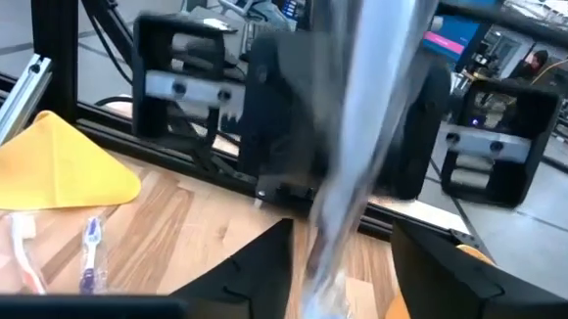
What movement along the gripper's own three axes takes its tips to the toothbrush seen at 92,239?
25.1 centimeters to the left, then 12.7 centimeters down, then 20.1 centimeters forward
